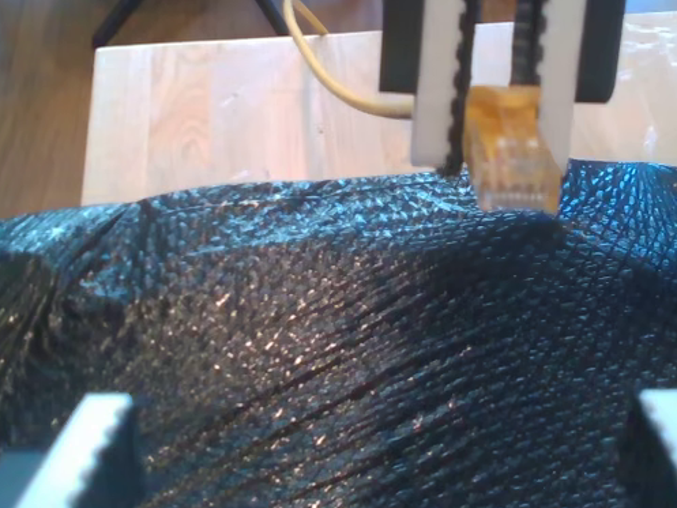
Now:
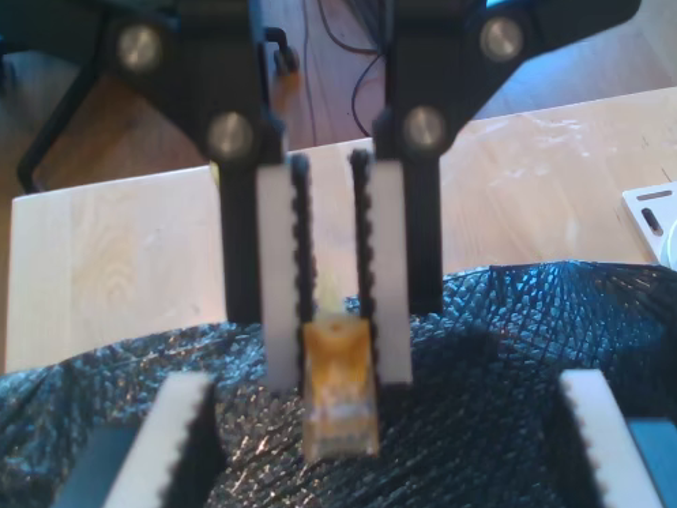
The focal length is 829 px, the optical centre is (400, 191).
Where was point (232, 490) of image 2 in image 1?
[295, 336]
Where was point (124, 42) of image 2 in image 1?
moved
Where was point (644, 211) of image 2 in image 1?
out of view
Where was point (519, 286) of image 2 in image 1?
[594, 181]
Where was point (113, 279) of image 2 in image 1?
[189, 136]
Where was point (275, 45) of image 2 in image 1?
out of view
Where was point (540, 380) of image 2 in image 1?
[605, 272]
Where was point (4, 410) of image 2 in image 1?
[81, 238]
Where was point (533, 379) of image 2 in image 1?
[598, 270]
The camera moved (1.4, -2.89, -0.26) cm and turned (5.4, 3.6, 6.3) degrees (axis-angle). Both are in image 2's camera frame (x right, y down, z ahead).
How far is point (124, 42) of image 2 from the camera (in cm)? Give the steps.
Same point in image 1: it moved, so can't triangulate
Depth: about 12.9 cm
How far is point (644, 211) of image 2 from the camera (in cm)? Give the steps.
Same point in image 1: out of view, so can't triangulate
Depth: about 64.7 cm
